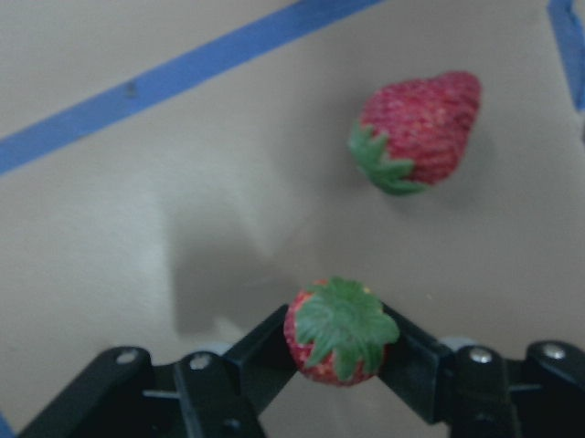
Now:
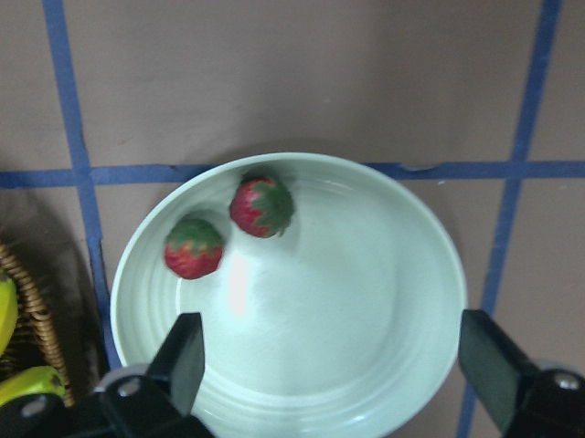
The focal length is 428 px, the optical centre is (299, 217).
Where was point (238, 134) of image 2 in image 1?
out of view
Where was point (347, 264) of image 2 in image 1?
out of view
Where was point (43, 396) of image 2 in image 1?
on the gripper
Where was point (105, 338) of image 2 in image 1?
out of view
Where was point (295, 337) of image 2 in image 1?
out of view
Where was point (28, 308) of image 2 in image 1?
out of view
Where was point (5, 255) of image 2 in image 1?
out of view
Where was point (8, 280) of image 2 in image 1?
out of view
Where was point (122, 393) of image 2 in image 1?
on the gripper
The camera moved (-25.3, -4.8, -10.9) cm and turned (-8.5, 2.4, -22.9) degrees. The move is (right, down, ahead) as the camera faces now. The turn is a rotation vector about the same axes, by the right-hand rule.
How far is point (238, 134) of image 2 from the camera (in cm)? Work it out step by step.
Match in image 1: out of view, so can't triangulate
Estimated depth ≈ 22.5 cm
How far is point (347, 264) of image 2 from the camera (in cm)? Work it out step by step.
Match in image 1: out of view, so can't triangulate
Estimated depth ≈ 24.4 cm
